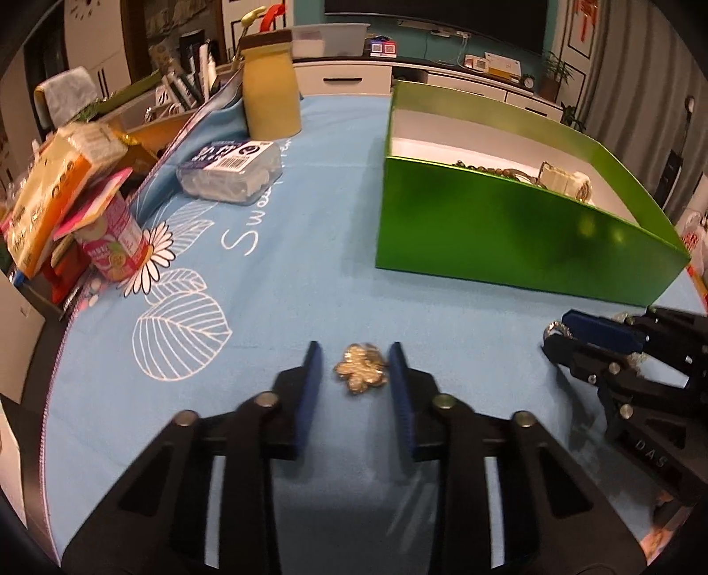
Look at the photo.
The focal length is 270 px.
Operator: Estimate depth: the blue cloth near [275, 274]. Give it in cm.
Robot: 15.9
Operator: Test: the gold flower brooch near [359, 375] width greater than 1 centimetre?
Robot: Yes
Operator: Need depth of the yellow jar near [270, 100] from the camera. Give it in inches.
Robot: 9.7
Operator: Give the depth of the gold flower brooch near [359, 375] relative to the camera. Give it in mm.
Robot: 114
